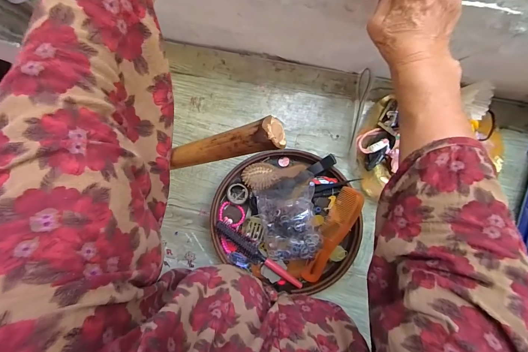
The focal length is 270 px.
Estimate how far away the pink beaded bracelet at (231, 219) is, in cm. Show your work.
Opposite edges: (219, 207), (244, 220)
Physical span across the view ≈ 6.3 cm
Span in the image = √((244 − 219)² + (220 − 207)²) = 28 px
Depth = focal length × physical span / span in the image = 270 × 6.3 / 28 = 60.8 cm
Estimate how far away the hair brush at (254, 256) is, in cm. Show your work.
Opposite edges: (217, 220), (299, 288)
Physical span across the view ≈ 22.0 cm
Span in the image = √((299 − 217)² + (288 − 220)²) = 107 px
Depth = focal length × physical span / span in the image = 270 × 22.0 / 107 = 55.5 cm
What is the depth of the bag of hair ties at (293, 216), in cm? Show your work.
Opposite edges: (298, 188), (307, 259)
Physical span across the view ≈ 14.2 cm
Span in the image = √((307 − 298)² + (259 − 188)²) = 72 px
Depth = focal length × physical span / span in the image = 270 × 14.2 / 72 = 53.2 cm
